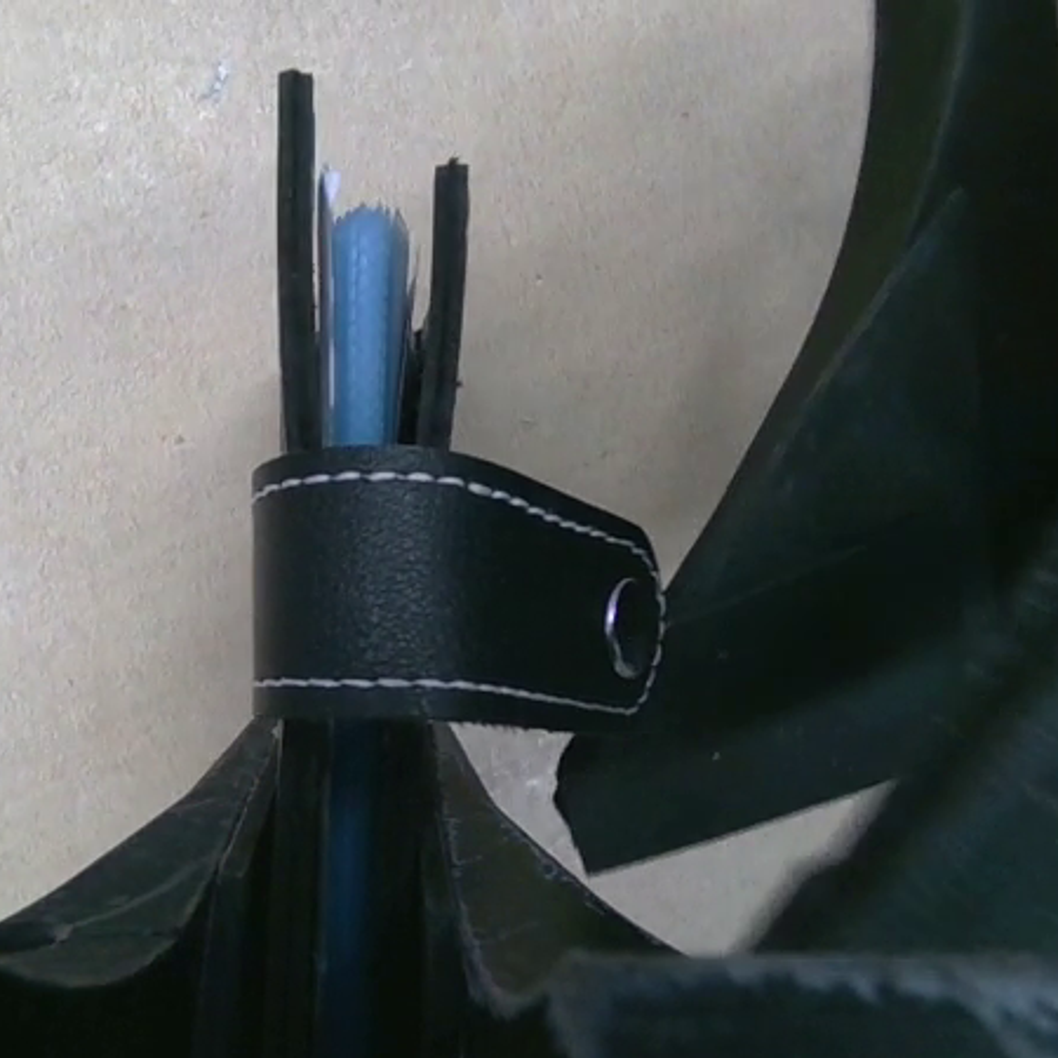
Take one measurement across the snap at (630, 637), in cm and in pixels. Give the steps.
Actual size ≈ 1.0 cm
Edge pixels: (630, 579), (630, 678)
Size in pixels = 678 - 579 = 99 px
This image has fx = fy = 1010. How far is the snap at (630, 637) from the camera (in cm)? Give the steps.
Distance = focal length * actual size / size in pixels = 1010 * 1.0 / 99 = 10.2 cm
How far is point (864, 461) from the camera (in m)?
0.109
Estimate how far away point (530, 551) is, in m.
0.094
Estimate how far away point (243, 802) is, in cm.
10.3
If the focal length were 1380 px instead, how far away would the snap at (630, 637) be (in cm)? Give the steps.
Distance = focal length * actual size / size in pixels = 1380 * 1.0 / 99 = 13.9 cm
